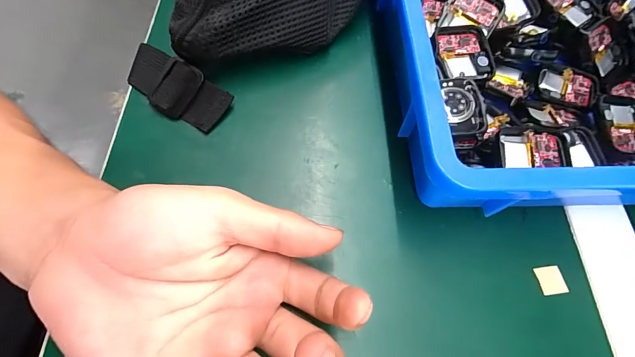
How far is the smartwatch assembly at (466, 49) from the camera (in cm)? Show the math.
Opposite edges: (434, 53), (491, 53)
True size: about 4.0 cm
Apparent size = 491 - 434 = 57 px
Focal length: about 320 px
Distance = focal length * true size / apparent size = 320 * 4.0 / 57 = 22.5 cm
